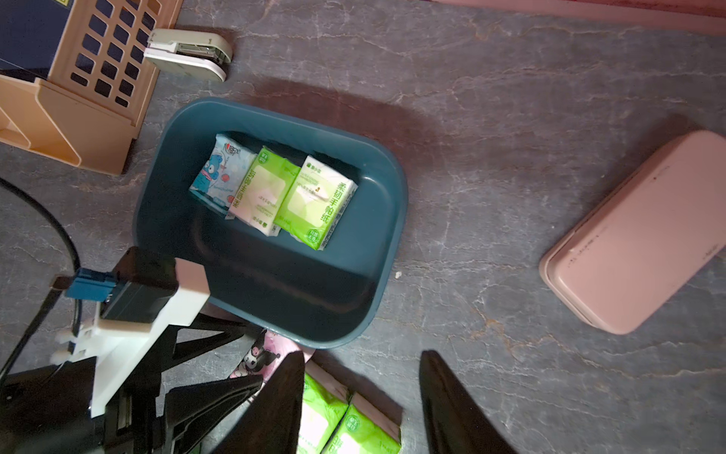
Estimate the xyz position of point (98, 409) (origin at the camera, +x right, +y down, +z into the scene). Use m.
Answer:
(-0.162, 0.109, 0.158)

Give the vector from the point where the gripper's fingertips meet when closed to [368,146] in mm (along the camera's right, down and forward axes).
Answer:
(8, -109, 117)

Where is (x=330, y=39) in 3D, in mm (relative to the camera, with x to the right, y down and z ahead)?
(-32, -199, 298)

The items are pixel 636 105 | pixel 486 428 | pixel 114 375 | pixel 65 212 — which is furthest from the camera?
pixel 65 212

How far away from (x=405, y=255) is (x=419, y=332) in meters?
0.071

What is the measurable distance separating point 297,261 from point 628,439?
1.063 ft

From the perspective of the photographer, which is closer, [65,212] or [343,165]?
[343,165]

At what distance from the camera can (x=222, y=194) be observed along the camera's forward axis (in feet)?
0.870

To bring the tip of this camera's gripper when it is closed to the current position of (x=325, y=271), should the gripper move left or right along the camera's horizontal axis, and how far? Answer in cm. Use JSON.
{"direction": "left", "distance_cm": 3.5}

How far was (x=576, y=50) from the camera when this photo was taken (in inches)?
9.83

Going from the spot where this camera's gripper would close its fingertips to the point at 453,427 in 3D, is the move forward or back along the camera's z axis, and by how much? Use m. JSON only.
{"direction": "back", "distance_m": 0.033}

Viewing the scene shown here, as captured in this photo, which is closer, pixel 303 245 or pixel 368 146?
pixel 368 146

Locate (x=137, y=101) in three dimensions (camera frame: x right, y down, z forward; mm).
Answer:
(-280, -142, 323)

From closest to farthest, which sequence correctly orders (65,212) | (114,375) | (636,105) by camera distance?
(114,375), (636,105), (65,212)

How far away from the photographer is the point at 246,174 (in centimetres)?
26.4

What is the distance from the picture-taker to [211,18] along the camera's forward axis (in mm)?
332

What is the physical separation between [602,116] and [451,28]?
0.169 meters

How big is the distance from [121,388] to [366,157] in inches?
9.28

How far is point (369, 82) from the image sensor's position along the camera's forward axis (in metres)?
0.284

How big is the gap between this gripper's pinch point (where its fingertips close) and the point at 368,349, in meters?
0.175

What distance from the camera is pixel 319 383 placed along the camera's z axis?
23.7cm

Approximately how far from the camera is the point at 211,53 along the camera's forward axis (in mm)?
299

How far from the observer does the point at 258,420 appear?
0.210 feet

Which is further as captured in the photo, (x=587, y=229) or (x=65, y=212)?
(x=65, y=212)

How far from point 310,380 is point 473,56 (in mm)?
343

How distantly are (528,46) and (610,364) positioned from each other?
0.942 feet

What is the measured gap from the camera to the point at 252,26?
31.9 centimetres
